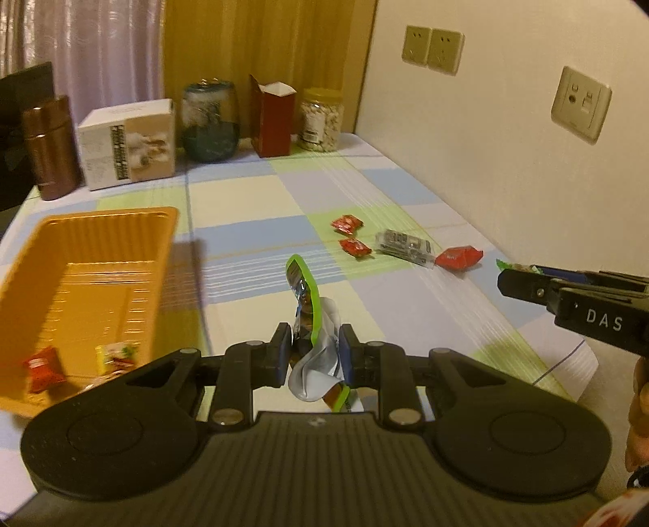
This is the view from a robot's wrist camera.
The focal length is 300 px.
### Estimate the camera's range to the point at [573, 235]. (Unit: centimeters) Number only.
32

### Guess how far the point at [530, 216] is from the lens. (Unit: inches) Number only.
15

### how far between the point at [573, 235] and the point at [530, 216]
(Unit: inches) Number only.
3

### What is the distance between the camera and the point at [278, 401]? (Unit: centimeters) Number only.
24

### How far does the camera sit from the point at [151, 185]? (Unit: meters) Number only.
0.50

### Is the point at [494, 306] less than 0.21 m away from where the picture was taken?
No

